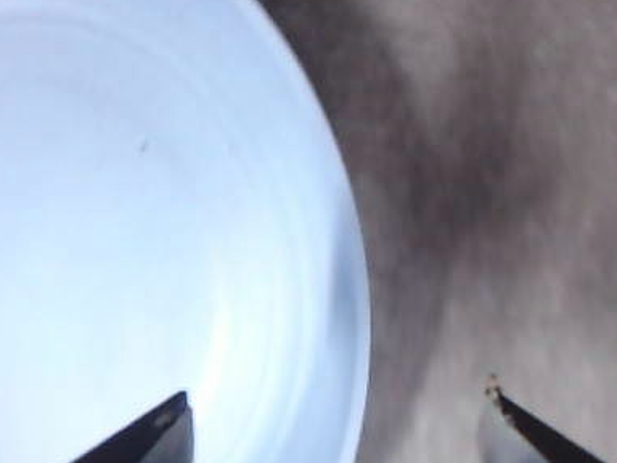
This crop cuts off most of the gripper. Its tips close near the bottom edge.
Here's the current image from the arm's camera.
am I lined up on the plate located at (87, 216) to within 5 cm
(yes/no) No.
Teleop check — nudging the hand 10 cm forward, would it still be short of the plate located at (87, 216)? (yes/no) No.
